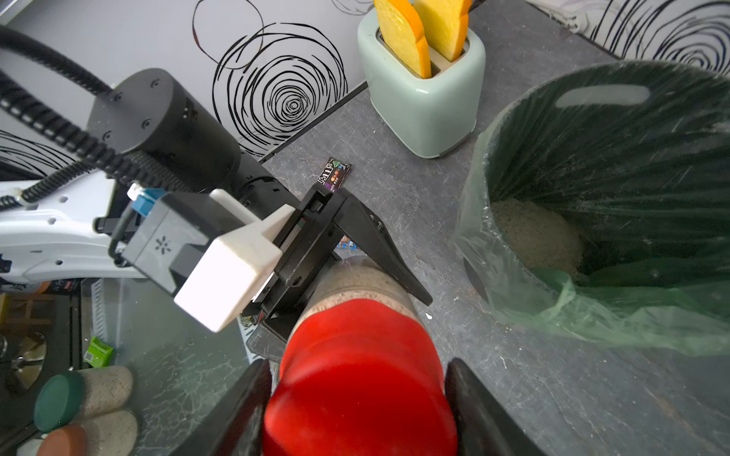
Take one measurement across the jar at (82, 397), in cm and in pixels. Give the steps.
Physical size ≈ 8.3 cm
Edge pixels: (74, 371), (89, 417)
Apparent size = sqrt((89 - 74)^2 + (417 - 371)^2) = 48 px
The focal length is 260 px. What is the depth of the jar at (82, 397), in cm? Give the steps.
Depth = focal length * physical size / apparent size = 260 * 8.3 / 48 = 45.0 cm
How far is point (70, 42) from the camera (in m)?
0.38
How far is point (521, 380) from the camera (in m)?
0.36
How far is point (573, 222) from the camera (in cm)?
34.1
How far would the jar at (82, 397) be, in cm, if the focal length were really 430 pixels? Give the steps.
Depth = focal length * physical size / apparent size = 430 * 8.3 / 48 = 74.4 cm
